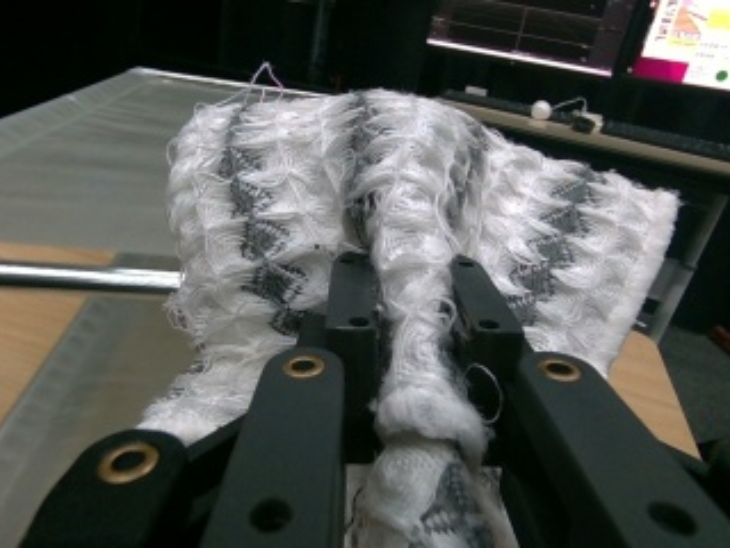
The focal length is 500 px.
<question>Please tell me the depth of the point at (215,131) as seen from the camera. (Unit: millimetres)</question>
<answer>133 millimetres</answer>
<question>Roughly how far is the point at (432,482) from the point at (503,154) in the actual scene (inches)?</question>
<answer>4.1 inches</answer>
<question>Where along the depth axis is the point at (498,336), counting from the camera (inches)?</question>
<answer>3.1 inches</answer>
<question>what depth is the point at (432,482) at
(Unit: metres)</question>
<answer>0.071 metres</answer>
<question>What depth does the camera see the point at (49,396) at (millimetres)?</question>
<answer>358 millimetres</answer>
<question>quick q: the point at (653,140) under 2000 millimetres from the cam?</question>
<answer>yes</answer>
